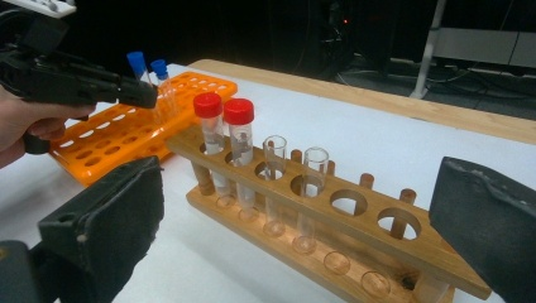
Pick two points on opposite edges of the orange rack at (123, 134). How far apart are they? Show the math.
Real span ≈ 23.9 cm
Edge pixels: (63, 167), (236, 86)
Apparent span = sqrt((236 - 63)^2 + (167 - 86)^2) = 191 px
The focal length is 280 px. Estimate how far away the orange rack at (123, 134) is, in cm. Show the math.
Depth = focal length * real span / apparent span = 280 * 23.9 / 191 = 35.0 cm
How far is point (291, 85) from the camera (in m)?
0.55
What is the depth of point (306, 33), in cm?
151.2
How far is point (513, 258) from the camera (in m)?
0.06
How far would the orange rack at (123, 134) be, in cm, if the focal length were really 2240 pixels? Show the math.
Depth = focal length * real span / apparent span = 2240 * 23.9 / 191 = 280.3 cm
